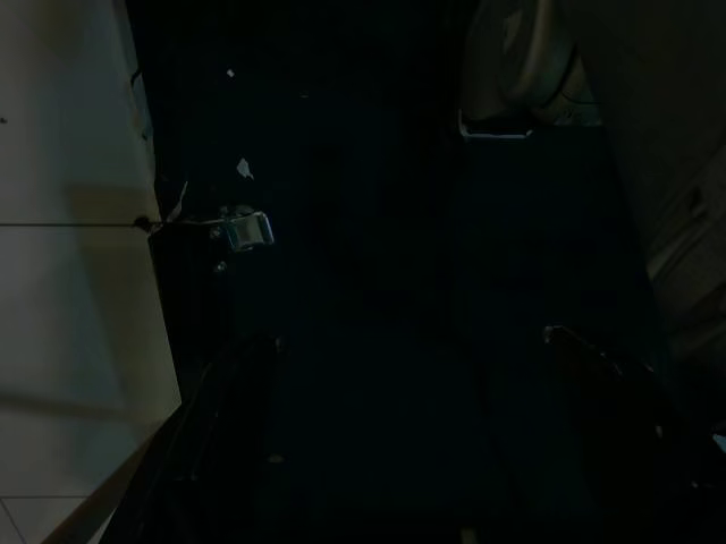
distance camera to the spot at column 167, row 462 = 2.7 in
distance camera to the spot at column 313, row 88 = 20.4 in
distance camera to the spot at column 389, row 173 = 21.8 in
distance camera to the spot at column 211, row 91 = 20.5 in
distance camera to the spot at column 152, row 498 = 2.5 in
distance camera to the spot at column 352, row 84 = 20.3 in
